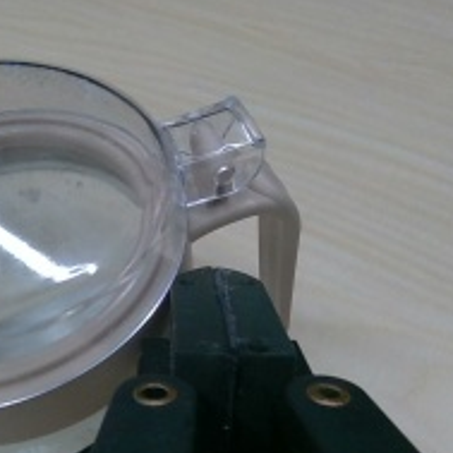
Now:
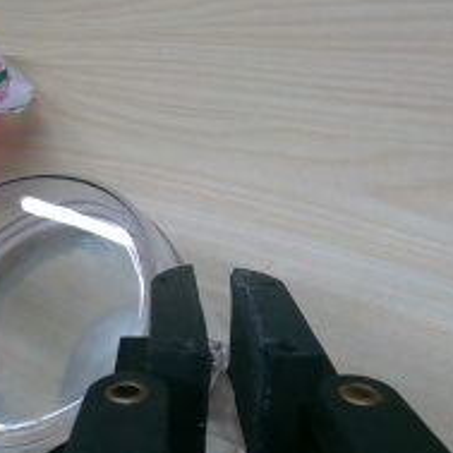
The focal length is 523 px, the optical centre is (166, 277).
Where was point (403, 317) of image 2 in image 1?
out of view
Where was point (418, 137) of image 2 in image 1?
[315, 269]
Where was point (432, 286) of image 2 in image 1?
hidden
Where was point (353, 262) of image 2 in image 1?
hidden
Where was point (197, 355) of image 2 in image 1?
on the gripper
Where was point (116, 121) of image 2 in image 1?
hidden
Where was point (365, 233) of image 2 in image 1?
hidden
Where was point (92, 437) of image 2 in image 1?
on the gripper
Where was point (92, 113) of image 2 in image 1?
out of view
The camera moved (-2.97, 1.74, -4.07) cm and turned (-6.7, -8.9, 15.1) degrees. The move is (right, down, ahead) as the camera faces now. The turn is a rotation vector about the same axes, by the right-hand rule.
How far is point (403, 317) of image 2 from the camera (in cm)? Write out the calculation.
Match in image 1: out of view, so can't triangulate
Depth ≈ 20.4 cm
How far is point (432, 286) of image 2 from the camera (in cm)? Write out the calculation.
Match in image 1: hidden, so can't triangulate
Depth ≈ 20.6 cm
